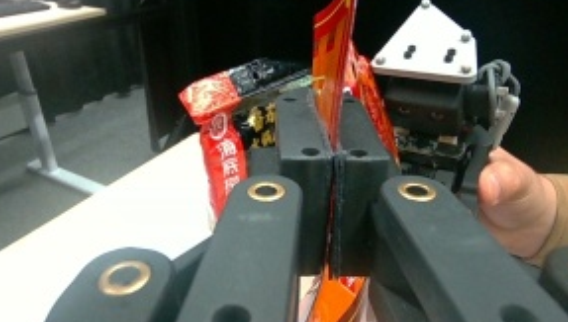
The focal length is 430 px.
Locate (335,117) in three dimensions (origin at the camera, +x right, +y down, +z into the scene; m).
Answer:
(0.012, -0.010, 0.099)

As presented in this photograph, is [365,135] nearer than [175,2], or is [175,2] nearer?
[365,135]

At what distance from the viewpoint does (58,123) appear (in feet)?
7.904

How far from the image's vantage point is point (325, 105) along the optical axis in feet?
0.349

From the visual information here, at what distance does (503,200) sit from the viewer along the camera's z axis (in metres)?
0.248

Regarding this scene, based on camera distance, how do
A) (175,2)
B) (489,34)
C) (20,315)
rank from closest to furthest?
(20,315)
(489,34)
(175,2)

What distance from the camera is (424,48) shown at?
24.0 cm

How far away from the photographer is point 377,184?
0.084 m

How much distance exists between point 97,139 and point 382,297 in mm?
2360

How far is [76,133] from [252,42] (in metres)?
1.344

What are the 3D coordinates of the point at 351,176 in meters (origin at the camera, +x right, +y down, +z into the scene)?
(0.013, 0.003, 0.084)

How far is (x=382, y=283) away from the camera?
0.081 metres

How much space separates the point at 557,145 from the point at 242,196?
1106mm

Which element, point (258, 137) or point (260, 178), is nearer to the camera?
point (260, 178)

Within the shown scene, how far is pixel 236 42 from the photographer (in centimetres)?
147.2

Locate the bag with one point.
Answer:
(333, 34)

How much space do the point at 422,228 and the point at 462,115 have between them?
0.195 meters

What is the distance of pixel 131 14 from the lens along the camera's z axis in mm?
1387
